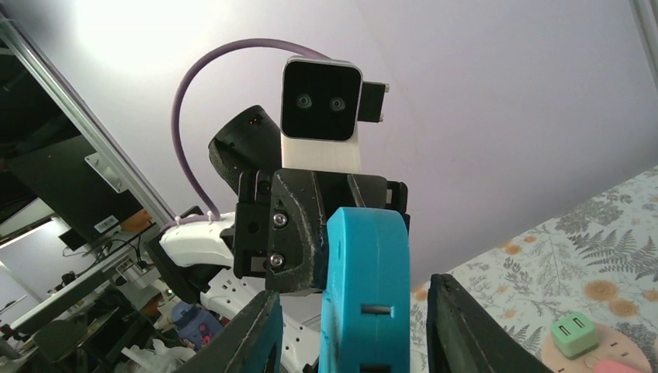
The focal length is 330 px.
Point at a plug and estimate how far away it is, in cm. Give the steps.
Pixel: (574, 333)
Endpoints: (555, 344), (594, 325)
Apparent size = sqrt((594 - 555)^2 + (344 - 325)^2) = 43 px
True size: about 4.6 cm
Distance = focal length * true size / apparent size = 330 * 4.6 / 43 = 35.3 cm
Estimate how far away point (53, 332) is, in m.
2.619
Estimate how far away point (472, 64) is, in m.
0.635
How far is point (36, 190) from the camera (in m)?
0.679
